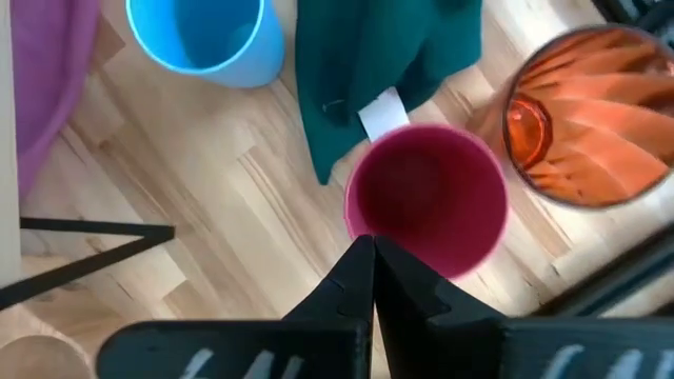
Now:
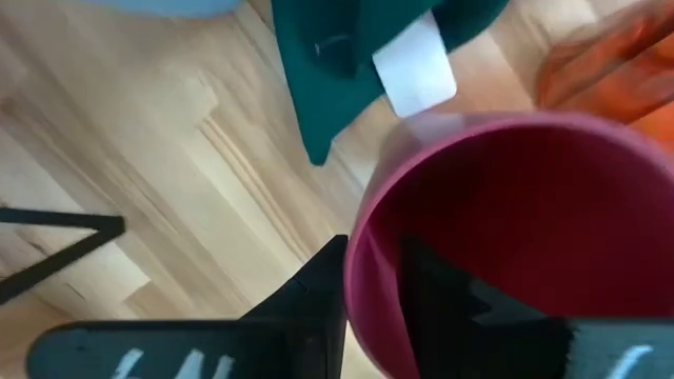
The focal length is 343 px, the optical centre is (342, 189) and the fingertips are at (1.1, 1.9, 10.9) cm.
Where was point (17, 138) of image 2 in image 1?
[103, 167]
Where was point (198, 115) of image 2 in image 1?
[239, 151]
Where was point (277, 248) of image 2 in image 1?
[289, 251]
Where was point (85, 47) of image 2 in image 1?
[167, 107]
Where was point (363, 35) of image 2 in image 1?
[353, 98]
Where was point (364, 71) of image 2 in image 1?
[354, 121]
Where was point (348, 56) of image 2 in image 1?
[343, 113]
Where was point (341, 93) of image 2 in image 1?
[339, 135]
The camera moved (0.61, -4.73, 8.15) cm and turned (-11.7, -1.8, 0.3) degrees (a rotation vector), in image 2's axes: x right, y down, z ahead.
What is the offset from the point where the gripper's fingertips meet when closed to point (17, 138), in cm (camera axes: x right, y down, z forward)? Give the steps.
Same point in image 1: (103, 167)
Lens distortion: small
Without the rotation = (103, 167) rotated by (11.7, 1.8, -0.3) degrees = (111, 97)
Parallax in x = 111 - 17 = 94 px
Pixels from centre = 111 - 342 = -231 px
Depth = (focal length × move right - pixels from centre × move ahead) / parallax = (343 × 0.61 - (-231) × 8.15) / 94 = (209.23 - (-1882.65)) / 94 = 2091.88 / 94 = 22.3 cm
Right of the camera ≈ -21.5 cm
Down from the camera ≈ -3.4 cm
From the fingertips = (right, down, depth) - fingertips = (-21.5, -3.4, 22.3) - (1.1, 1.9, 10.9) = (-22.6, -5.3, 11.4) cm
Would closing now pinch that exact spot? no
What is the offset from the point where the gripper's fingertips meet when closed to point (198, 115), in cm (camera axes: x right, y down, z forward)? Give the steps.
Same point in image 1: (239, 151)
Lens distortion: small
Without the rotation = (239, 151) rotated by (11.7, 1.8, -0.3) degrees = (246, 79)
Parallax in x = 246 - 198 = 48 px
Pixels from centre = 246 - 342 = -96 px
Depth = (focal length × move right - pixels from centre × move ahead) / parallax = (343 × 0.61 - (-96) × 8.15) / 48 = (209.23 - (-782.4)) / 48 = 991.63 / 48 = 20.7 cm
Right of the camera = (x - centre x) × depth / focal length = (198 - 342) × 20.7 / 343 = -8.7 cm
Down from the camera = (y - centre y) × depth / focal length = (115 - 189) × 20.7 / 343 = -4.5 cm
From the fingertips = (right, down, depth) - fingertips = (-8.7, -4.5, 20.7) - (1.1, 1.9, 10.9) = (-9.8, -6.4, 9.8) cm
Would closing now pinch that exact spot? no
